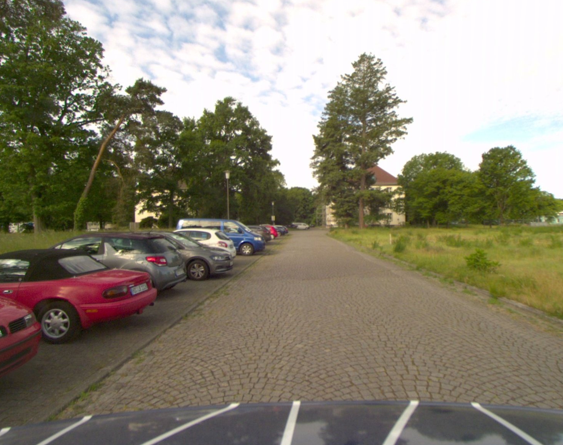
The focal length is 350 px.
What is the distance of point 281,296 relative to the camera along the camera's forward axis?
8.14 metres

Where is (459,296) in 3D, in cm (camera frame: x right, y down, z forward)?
(426, 175, 809)

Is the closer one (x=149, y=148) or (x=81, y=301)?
(x=81, y=301)

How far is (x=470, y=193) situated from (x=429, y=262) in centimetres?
4482

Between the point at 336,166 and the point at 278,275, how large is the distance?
4944cm

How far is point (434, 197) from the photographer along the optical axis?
61.5 m

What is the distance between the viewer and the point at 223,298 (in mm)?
8445

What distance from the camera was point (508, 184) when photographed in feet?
148

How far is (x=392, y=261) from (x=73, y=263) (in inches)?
489

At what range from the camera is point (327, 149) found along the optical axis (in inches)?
2289

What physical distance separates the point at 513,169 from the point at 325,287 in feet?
151

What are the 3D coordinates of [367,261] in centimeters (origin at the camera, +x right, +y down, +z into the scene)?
(382, 172, 1519)

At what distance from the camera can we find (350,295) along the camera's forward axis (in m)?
7.98

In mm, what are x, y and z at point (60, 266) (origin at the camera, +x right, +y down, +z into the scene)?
(-3314, 670, 5410)

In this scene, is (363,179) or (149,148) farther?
(363,179)

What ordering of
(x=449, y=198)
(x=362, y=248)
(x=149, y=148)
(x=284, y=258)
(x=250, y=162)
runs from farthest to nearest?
(x=250, y=162) > (x=449, y=198) > (x=149, y=148) > (x=362, y=248) > (x=284, y=258)

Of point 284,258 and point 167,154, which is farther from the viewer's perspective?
point 167,154

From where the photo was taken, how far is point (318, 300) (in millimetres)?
7647

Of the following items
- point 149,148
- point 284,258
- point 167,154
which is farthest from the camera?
point 167,154

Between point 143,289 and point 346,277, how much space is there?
6.53m

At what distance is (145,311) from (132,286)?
1.43ft

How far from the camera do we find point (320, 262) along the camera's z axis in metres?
14.7

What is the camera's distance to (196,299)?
27.1 ft
